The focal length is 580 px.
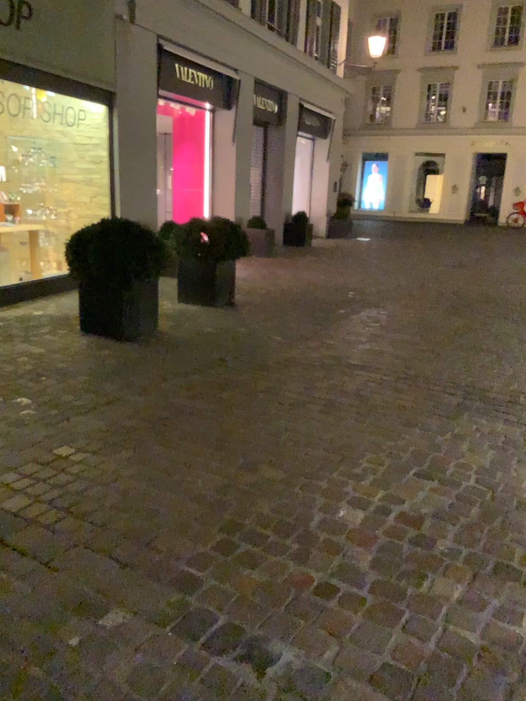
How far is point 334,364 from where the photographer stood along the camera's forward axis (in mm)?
4508

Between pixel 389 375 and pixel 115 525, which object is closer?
pixel 115 525

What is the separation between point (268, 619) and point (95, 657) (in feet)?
1.76

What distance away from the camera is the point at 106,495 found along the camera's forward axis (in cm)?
259

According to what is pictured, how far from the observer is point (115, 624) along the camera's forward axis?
1.84 meters

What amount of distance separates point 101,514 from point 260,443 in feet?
3.22

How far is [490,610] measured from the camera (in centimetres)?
197

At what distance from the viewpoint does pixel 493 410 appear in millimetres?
3678

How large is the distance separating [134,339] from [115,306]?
318 millimetres

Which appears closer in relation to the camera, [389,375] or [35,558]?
[35,558]

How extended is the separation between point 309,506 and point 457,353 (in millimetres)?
2786

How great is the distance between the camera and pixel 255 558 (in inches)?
85.7

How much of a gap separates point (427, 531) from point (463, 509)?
0.88 feet

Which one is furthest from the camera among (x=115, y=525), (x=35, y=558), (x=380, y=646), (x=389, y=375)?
(x=389, y=375)

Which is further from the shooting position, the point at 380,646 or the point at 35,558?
the point at 35,558

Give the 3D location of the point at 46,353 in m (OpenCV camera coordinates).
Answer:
(-1.67, 0.08, 4.53)

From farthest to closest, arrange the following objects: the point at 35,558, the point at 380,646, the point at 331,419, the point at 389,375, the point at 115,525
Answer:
1. the point at 389,375
2. the point at 331,419
3. the point at 115,525
4. the point at 35,558
5. the point at 380,646

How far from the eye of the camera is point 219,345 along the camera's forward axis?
16.3 feet

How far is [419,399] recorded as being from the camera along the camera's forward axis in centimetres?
384

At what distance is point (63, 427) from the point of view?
330cm

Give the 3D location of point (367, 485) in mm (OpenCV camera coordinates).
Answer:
(493, 665, 2742)

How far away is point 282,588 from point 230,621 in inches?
9.3

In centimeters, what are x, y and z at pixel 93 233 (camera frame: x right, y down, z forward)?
(-142, -93, 494)
